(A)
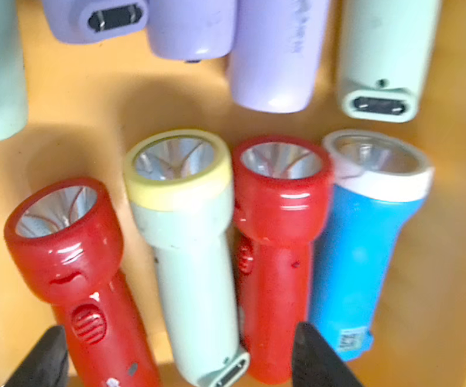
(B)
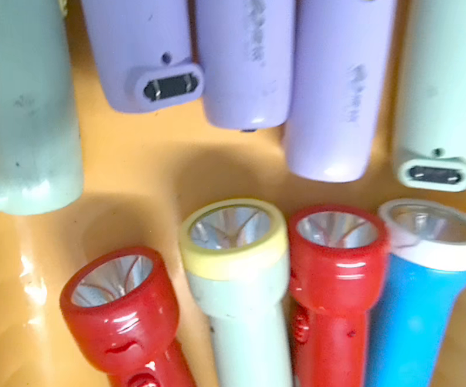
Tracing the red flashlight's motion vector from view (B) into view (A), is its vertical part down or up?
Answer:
up
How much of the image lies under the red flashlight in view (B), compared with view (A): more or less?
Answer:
less
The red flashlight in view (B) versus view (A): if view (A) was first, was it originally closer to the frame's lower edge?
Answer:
no
